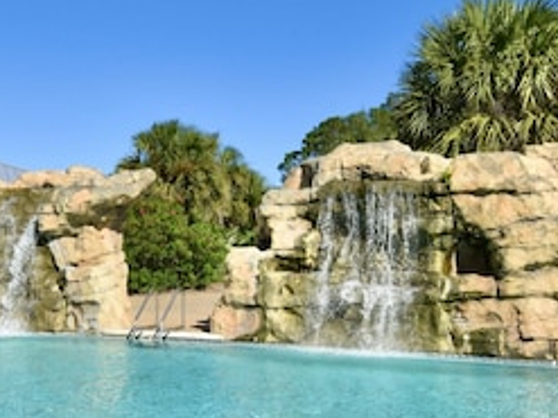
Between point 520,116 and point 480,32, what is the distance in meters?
2.35

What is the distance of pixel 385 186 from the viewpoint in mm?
16830

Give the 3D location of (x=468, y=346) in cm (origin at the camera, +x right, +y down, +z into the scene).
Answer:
(341, 254, 1561)

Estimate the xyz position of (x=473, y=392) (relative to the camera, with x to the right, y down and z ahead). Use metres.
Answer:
(2.70, 2.59, 12.01)

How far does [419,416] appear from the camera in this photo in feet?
33.1

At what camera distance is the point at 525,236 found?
15.5 meters

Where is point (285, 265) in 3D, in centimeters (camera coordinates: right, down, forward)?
(11, 120, 1763)

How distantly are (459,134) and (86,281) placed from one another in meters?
10.1

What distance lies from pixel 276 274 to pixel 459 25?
9294 millimetres

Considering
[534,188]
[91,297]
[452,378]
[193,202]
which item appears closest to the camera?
[452,378]

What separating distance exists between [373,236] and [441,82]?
7.15 metres

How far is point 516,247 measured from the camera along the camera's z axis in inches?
609

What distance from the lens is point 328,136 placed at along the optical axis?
54484 millimetres

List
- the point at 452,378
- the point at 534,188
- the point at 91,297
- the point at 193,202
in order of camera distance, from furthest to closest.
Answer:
1. the point at 193,202
2. the point at 91,297
3. the point at 534,188
4. the point at 452,378

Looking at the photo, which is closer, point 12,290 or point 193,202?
point 12,290

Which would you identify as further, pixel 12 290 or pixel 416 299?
pixel 12 290

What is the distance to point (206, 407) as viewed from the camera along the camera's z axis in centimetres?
1042

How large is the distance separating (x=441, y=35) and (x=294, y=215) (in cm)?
802

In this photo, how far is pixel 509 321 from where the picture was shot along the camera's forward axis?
1540cm

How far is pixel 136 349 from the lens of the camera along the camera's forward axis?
16473 millimetres

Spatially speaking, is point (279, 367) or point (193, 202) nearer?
point (279, 367)

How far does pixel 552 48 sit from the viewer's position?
72.1ft

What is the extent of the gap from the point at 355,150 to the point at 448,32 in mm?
6615
